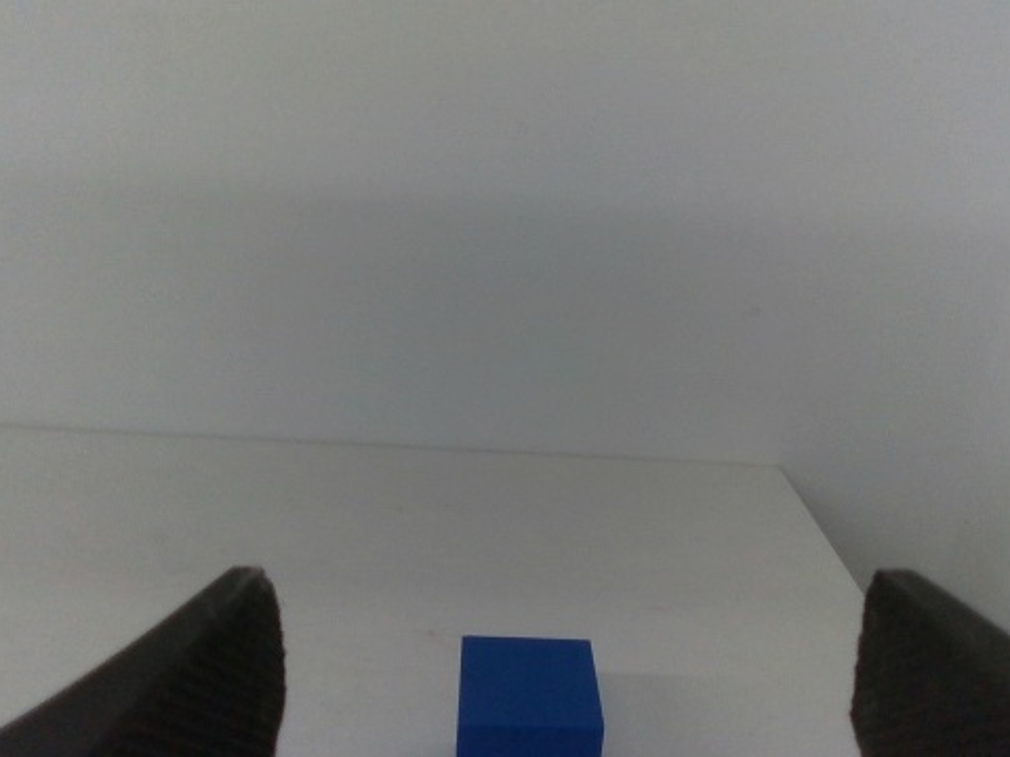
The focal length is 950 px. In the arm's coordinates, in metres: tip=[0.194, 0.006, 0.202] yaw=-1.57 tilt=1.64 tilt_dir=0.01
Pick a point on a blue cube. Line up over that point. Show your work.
Blue cube: at (531, 694)
Going straight down, the gripper lands: below the image
Gap right in the image ≈ 0.006 m
Gap up in the image ≈ 0.189 m
Image right, in the arm's axes = (cos(yaw), sin(yaw)) = (cos(-1.57), sin(-1.57)) = (0.001, -1.000)
Image up, in the arm's axes = (-sin(yaw), cos(yaw)) = (1.000, 0.001)
Move = gap right × image right + gap up × image up = 0.006 × (0.001, -1.000) + 0.189 × (1.000, 0.001) = (0.189, -0.006) m
New position = tip + move = (0.194, 0.006) + (0.189, -0.006) = (0.383, 0.000) m
Distance to move = √(0.189² + (-0.006)²) = 0.189 m
Lined up before the move (within 0.02 m)? 0.189 ≥ 0.02, so no
